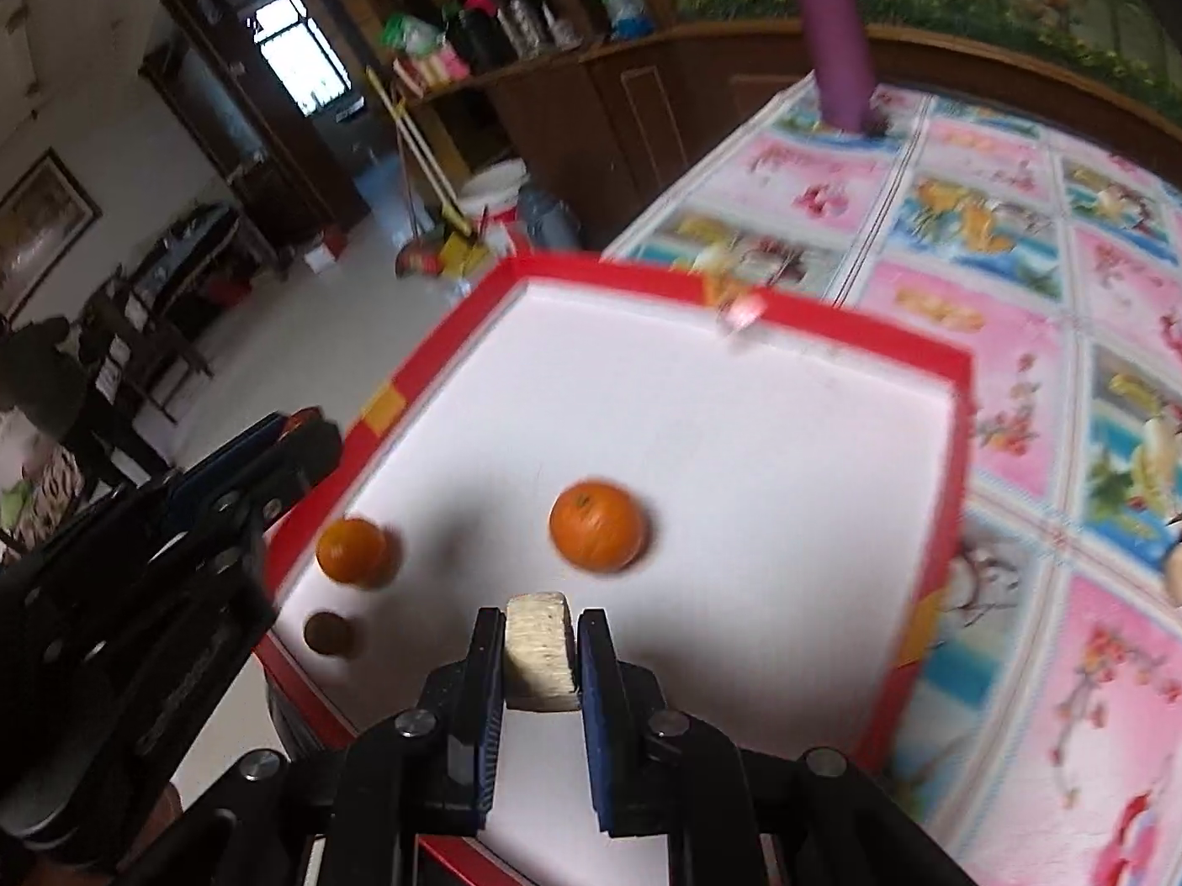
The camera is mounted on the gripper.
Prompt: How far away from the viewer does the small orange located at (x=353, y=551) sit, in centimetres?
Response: The camera is 21.4 centimeters from the small orange located at (x=353, y=551).

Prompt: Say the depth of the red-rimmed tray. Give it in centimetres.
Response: Looks like 19.1 centimeters.

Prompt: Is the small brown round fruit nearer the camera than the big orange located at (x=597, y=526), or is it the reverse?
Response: It looks like the big orange is nearer.

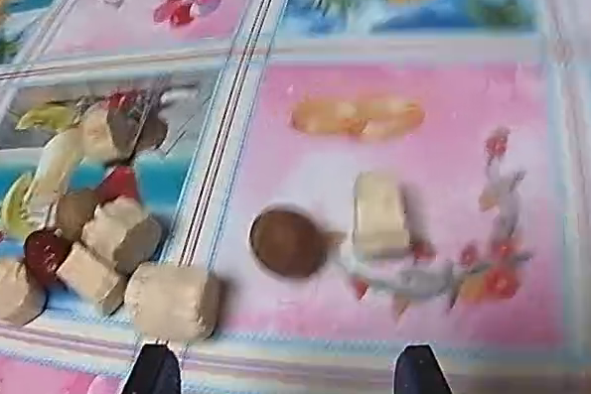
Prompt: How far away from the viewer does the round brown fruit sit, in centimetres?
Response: The camera is 19.7 centimeters from the round brown fruit.

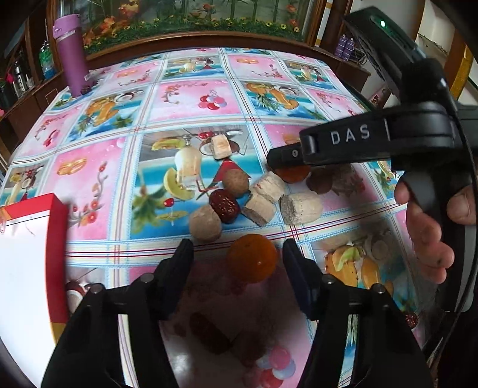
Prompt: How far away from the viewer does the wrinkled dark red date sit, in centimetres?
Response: The camera is 13.2 centimeters from the wrinkled dark red date.

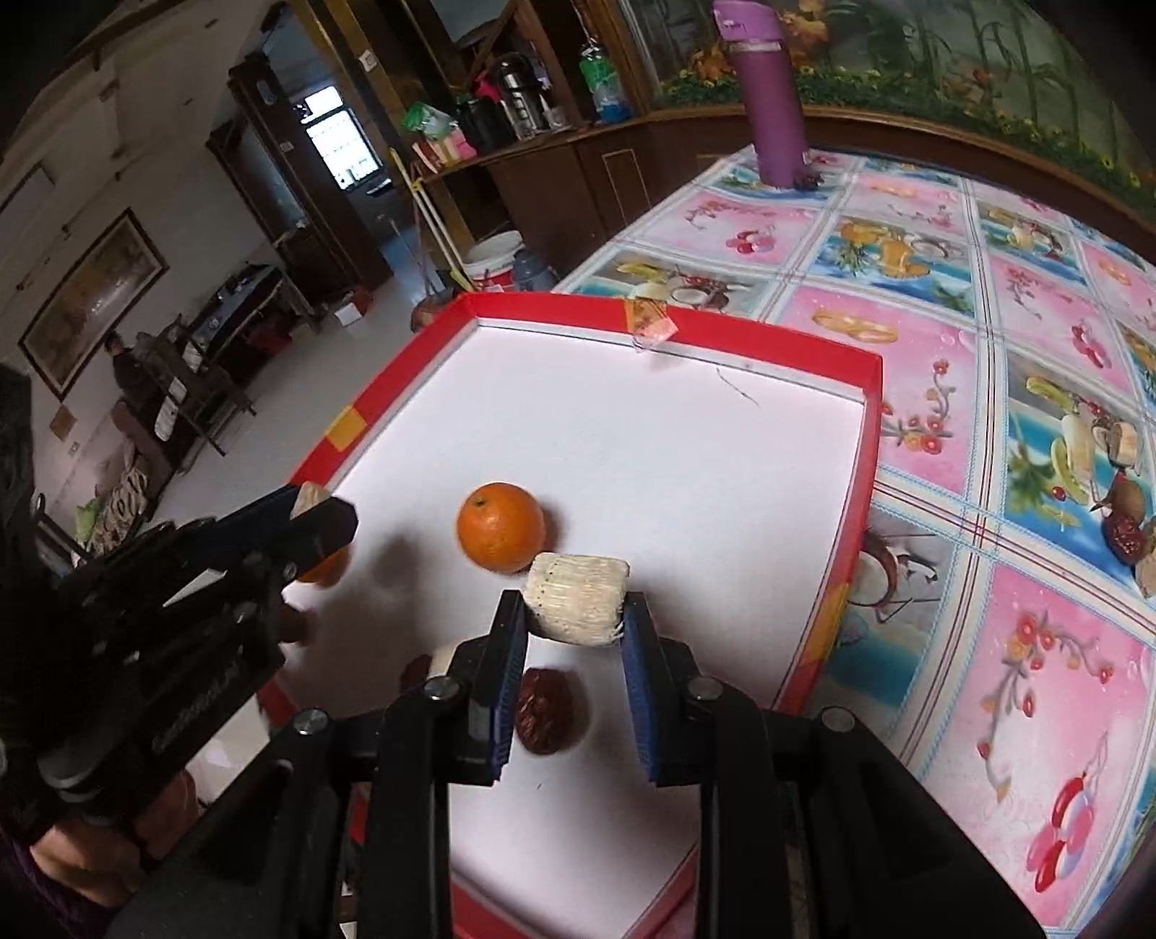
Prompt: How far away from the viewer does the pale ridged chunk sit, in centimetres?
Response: The camera is 11.2 centimeters from the pale ridged chunk.

